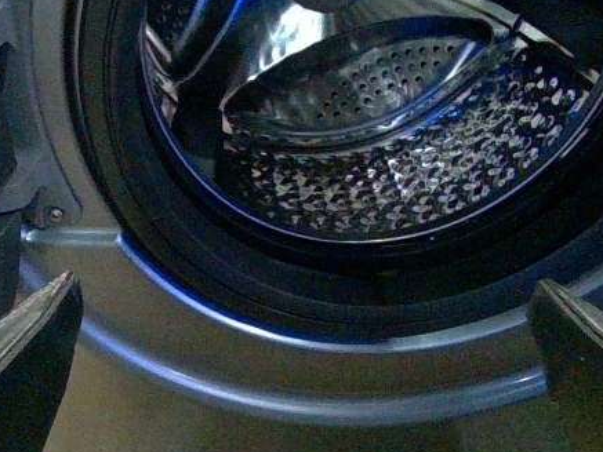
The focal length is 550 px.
closest to cam between the point at column 417, row 243 and the drum at pixel column 400, row 117?

the point at column 417, row 243

need distance the point at column 255, row 419 to the point at column 380, row 146
I need it in centimeters. Say it as you would aloud.

forty-three centimetres

the depth at the point at column 222, row 48 in centimeters? Say it as you would aloud.

seventy-one centimetres

distance from camera to the point at column 11, row 361 in centimeters? Say it as you would aloud.

seven centimetres

